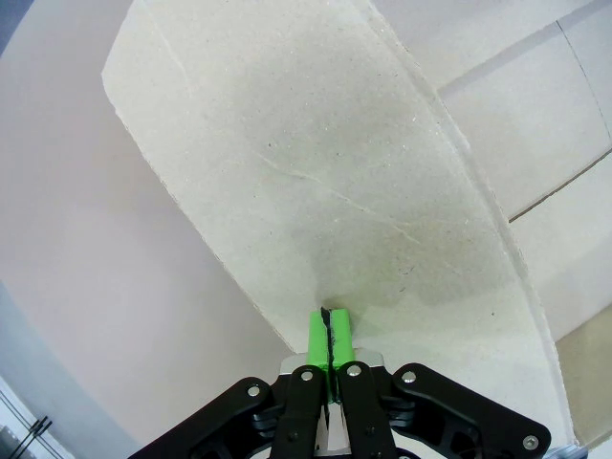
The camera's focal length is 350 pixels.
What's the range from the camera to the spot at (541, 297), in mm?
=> 210
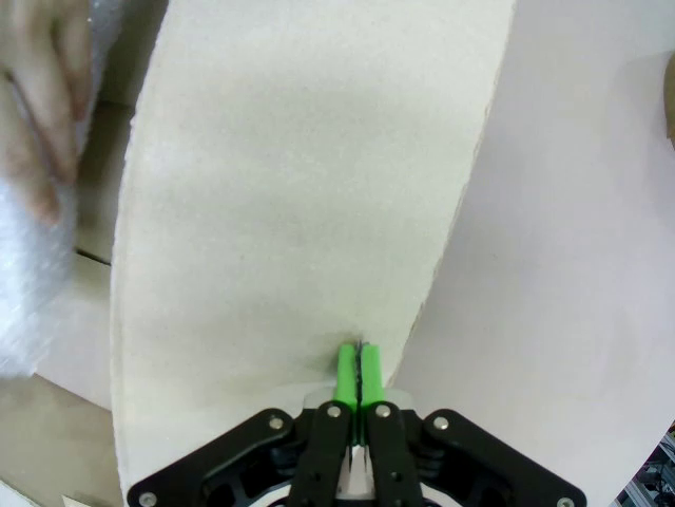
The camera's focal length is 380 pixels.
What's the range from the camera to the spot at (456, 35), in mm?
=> 102
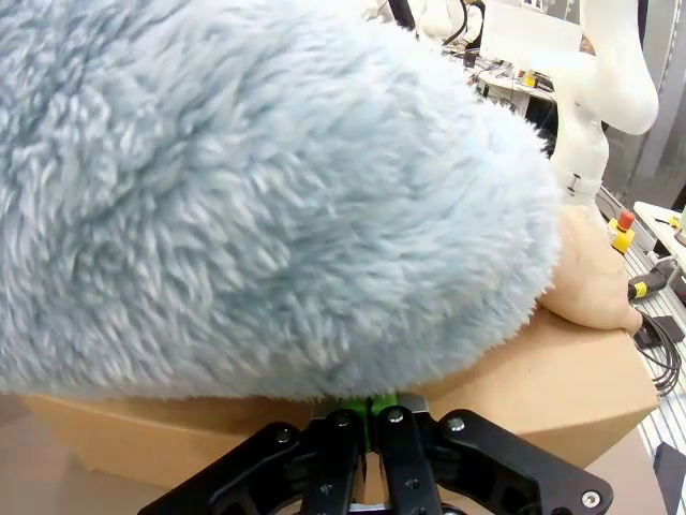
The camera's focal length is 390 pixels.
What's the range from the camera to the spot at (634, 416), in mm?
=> 160
